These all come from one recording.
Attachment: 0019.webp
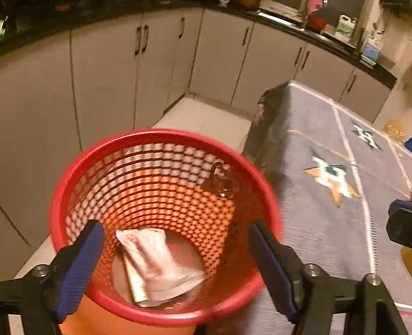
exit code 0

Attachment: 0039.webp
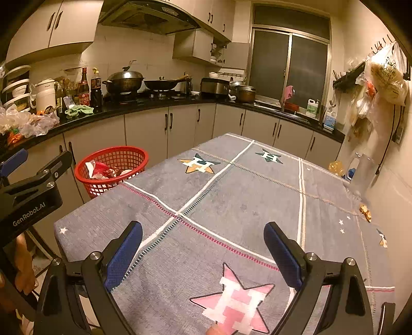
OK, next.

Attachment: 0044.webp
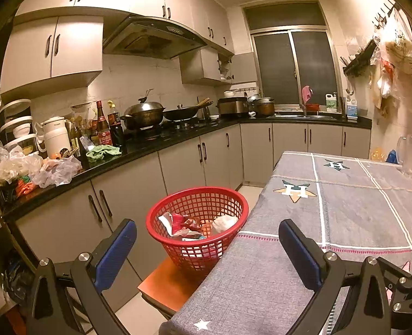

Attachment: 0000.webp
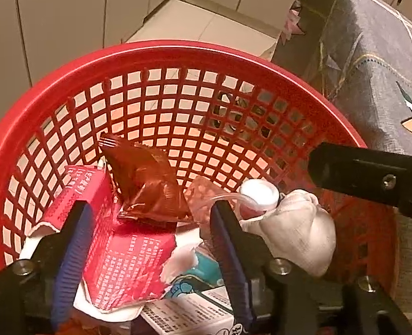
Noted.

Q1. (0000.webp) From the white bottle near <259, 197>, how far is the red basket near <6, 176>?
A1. About 15.8 cm.

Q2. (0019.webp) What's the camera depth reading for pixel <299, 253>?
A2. Maybe 19.5 cm.

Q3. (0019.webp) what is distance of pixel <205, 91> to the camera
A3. Maybe 174.3 cm.

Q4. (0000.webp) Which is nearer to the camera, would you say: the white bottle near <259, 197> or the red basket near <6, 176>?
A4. The red basket is the nearer one.

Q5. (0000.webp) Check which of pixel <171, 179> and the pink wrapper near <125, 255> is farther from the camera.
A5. My answer is pixel <171, 179>.

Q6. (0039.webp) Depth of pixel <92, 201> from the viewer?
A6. 23.6 cm from the camera.

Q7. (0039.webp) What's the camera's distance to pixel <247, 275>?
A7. About 17.0 cm from the camera.

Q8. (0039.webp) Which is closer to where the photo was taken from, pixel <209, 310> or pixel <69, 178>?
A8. The closer one is pixel <209, 310>.

